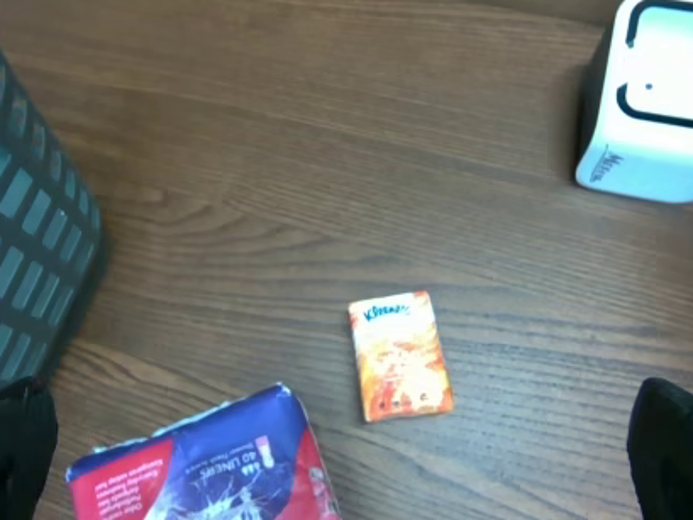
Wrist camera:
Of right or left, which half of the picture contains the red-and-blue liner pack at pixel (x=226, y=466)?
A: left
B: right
A
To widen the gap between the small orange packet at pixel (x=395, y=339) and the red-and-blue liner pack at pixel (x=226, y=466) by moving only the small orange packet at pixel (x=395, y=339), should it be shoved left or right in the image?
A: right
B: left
A
